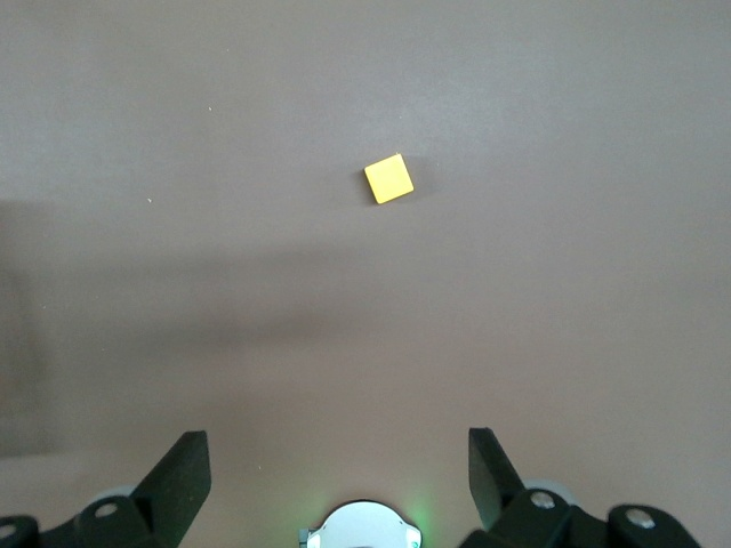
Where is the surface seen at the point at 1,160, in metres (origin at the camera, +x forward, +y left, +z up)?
(0.593, 0.496, 0.156)

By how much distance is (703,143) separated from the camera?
23.72 inches

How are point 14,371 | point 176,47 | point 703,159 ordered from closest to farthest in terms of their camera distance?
1. point 176,47
2. point 703,159
3. point 14,371

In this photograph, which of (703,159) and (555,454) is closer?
(703,159)

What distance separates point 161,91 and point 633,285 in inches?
28.12

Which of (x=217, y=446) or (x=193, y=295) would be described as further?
(x=217, y=446)

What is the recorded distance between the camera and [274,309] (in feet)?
2.123

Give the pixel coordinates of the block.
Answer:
(388, 178)

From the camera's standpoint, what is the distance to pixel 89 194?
1.985 ft

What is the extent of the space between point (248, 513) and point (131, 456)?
209 millimetres

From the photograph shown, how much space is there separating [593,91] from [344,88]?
13.08 inches

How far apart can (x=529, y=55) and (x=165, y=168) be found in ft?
1.670

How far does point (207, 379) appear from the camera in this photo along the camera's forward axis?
2.199 ft

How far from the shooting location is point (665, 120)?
23.41 inches

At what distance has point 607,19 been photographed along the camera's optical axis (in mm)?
566

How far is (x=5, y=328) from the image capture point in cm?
64.6

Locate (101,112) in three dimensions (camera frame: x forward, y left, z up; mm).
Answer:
(582, 355, 217)

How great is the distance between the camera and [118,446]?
0.695m
